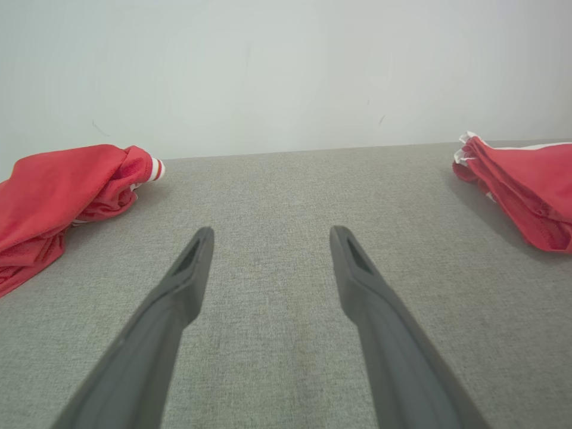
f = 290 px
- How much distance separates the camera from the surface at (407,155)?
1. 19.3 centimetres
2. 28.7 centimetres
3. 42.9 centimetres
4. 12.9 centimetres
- 3
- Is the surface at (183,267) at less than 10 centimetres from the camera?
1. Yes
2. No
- 1
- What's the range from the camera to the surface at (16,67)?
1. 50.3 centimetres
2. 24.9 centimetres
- 1
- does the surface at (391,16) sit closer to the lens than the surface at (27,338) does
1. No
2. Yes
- 1
